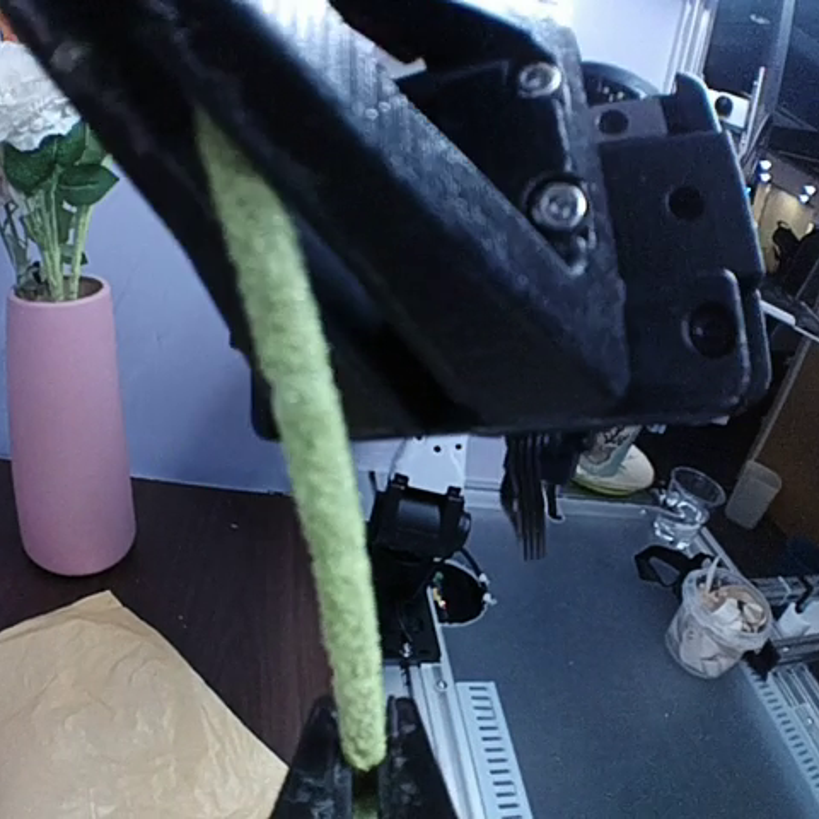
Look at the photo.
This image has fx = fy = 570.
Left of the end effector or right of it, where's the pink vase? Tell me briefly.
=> The pink vase is positioned to the gripper's left.
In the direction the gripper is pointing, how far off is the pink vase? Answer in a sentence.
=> The remaining forward travel before the fingers are even with the pink vase is 32.6 centimeters.
